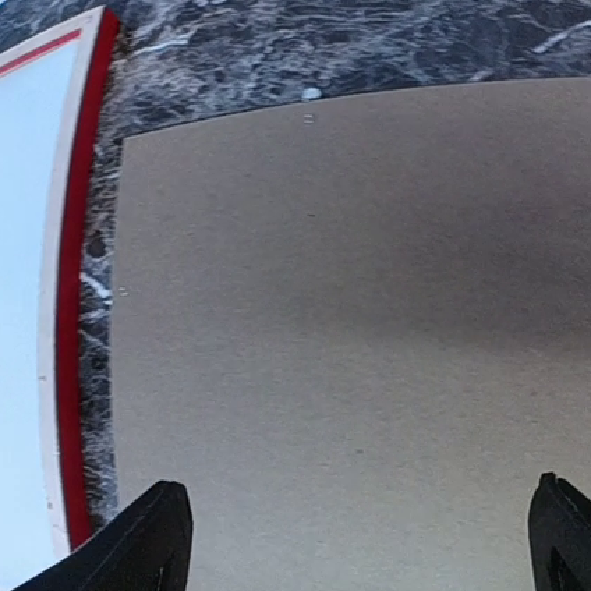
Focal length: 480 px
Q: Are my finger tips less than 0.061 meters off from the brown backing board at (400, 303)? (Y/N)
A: N
